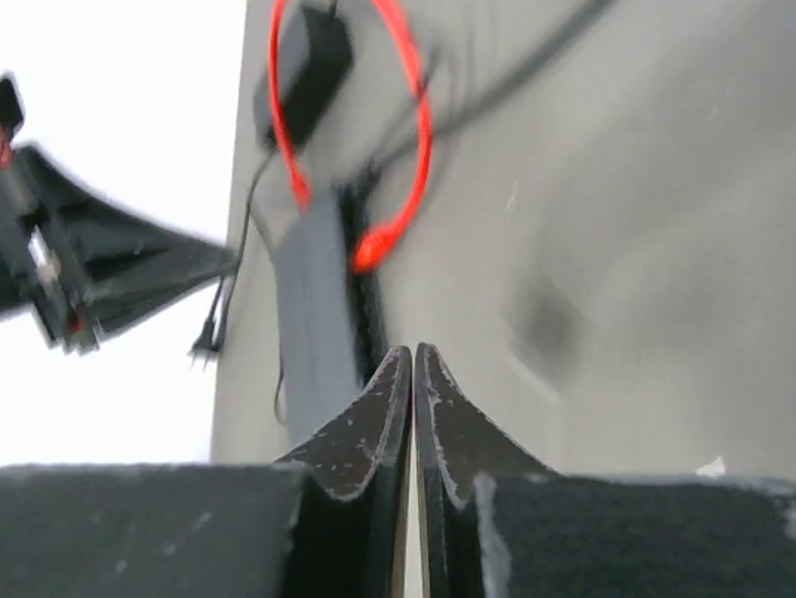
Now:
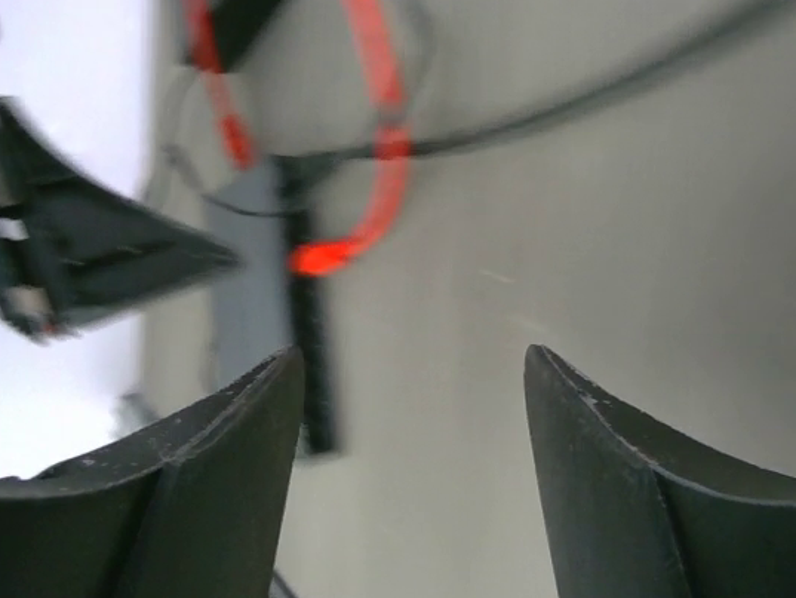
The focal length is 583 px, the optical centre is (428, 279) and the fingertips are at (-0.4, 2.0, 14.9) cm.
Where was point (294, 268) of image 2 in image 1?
[351, 266]
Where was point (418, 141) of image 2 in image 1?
[441, 125]
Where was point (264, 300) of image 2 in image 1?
[329, 301]
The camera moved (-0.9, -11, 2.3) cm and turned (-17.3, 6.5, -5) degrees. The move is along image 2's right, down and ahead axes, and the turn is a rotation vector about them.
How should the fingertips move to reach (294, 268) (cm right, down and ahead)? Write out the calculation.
Match in image 1: (351, 266)
Lens distortion: small
With the camera's turn undone = (351, 266) rotated by (17.3, -6.5, 5) degrees = (285, 70)
Shift in y = 70 - 268 = -198 px
Pixels from centre = 70 - 279 = -209 px
Depth = (focal length * move down - pixels from centre * move ahead) / shift = (583 * (-11) - (-209) * 2.3) / (-198) = (-6413 - (-480.7)) / (-198) = -5932.3 / (-198) = 30.0 cm
Right of the camera = (x - centre x) * depth / focal length = (294 - 428) * 30.0 / 583 = -6.9 cm
Down from the camera = (y - centre y) * depth / focal length = (268 - 279) * 30.0 / 583 = -0.6 cm
Offset = (right, down, depth) - fingertips = (-6.9, -0.6, 30.0) - (-0.4, 2.0, 14.9) = (-6.5, -2.6, 15.1) cm
Is that point where the fingertips would close? no
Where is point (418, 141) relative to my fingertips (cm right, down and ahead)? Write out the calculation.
Match in image 1: (441, 125)
Lens distortion: small
With the camera's turn undone = (441, 125) rotated by (17.3, -6.5, 5) degrees = (395, -88)
Shift in y = -88 - 141 = -229 px
Pixels from centre = -88 - 279 = -367 px
Depth = (focal length * move down - pixels from centre * move ahead) / shift = (583 * (-11) - (-367) * 2.3) / (-229) = (-6413 - (-844.1)) / (-229) = -5568.9 / (-229) = 24.3 cm
Right of the camera = (x - centre x) * depth / focal length = (418 - 428) * 24.3 / 583 = -0.4 cm
Down from the camera = (y - centre y) * depth / focal length = (141 - 279) * 24.3 / 583 = -5.8 cm
Offset = (right, down, depth) - fingertips = (-0.4, -5.8, 24.3) - (-0.4, 2.0, 14.9) = (0.0, -7.8, 9.4) cm
Is that point where the fingertips would close? no
